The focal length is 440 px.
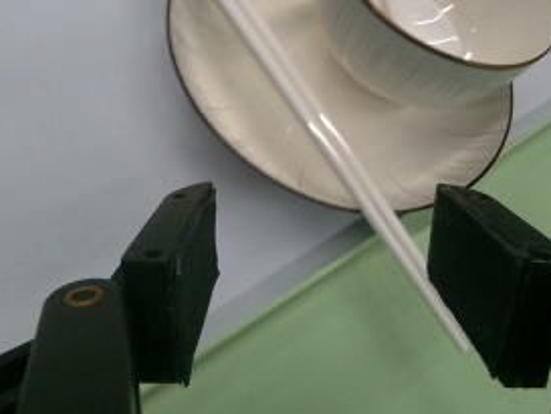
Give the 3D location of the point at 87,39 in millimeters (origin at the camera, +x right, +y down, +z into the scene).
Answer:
(-93, -83, 219)

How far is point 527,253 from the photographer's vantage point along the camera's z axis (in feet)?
0.237

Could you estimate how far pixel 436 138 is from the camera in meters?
0.231

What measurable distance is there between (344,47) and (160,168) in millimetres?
99

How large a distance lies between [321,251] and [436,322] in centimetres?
6.5

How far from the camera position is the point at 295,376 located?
0.600 ft

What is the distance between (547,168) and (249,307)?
199 millimetres

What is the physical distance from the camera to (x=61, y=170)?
0.633ft

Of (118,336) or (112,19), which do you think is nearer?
(118,336)

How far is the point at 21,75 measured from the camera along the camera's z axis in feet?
0.669

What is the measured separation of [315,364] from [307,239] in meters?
0.056

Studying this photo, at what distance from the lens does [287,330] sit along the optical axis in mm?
188

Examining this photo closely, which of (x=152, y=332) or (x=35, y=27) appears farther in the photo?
(x=35, y=27)

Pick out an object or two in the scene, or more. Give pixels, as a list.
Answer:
- chopsticks (297,99)

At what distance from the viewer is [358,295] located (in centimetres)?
20.1

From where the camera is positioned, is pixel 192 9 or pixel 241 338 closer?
pixel 241 338

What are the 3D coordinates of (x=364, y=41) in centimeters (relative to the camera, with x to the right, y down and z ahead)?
(3.6, -6.7, 17.7)

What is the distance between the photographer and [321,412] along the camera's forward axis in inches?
7.11
